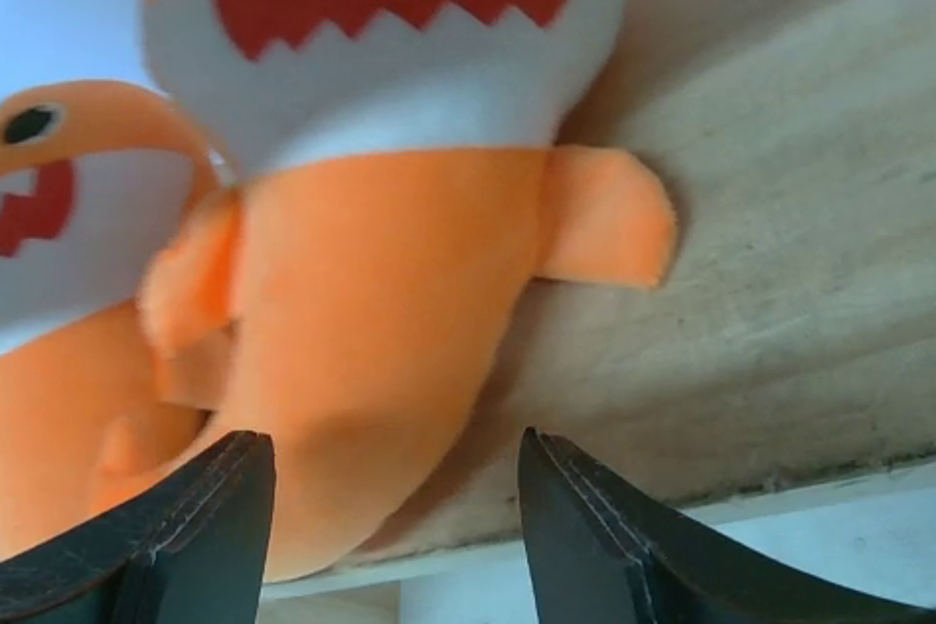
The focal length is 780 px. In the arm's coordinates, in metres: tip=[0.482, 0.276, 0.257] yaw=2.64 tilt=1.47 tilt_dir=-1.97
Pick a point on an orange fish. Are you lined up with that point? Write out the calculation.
Orange fish: pixel (407, 28)
Going straight down, the gripper lands at: (512, 496)
Offset right in the picture: about 0.031 m, ignoring height (the point only appears left of the landing spot because of the viewpoint)
Offset up in the picture: about 0.072 m
Picture right, in the arm's axes = (cos(yaw), sin(yaw)) = (cos(2.64), sin(2.64)) = (-0.877, 0.481)
Picture up, in the arm's axes = (-sin(yaw), cos(yaw)) = (-0.481, -0.877)
Move = offset right * picture right + offset up * picture up = 0.031 * (-0.877, 0.481) + 0.072 * (-0.481, -0.877) = (-0.062, -0.048) m
Target = tip + move = (0.482, 0.276) + (-0.062, -0.048) = (0.420, 0.228) m
Length of the move = sqrt((-0.062)^2 + (-0.048)^2) = 0.078 m
Lined up (within 0.02 m)? 0.078 >= 0.02, so no
